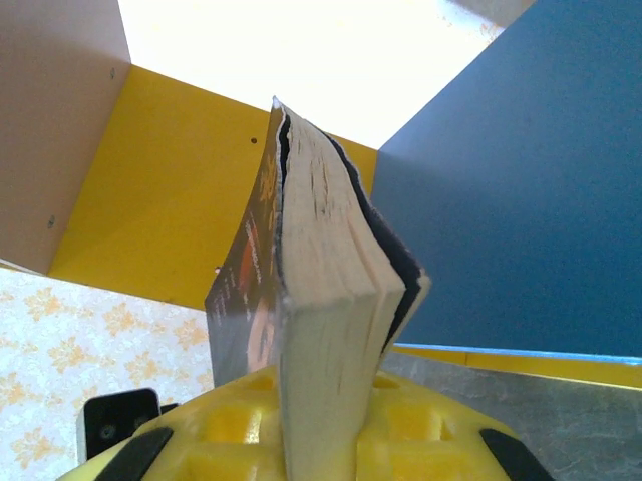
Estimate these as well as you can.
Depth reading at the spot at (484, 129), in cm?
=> ~24.1cm
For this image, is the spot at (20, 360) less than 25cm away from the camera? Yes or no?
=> No
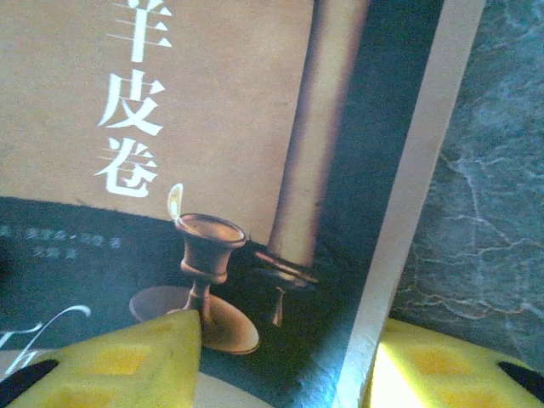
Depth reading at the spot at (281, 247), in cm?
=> ~8.1cm
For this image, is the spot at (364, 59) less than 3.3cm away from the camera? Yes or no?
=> No
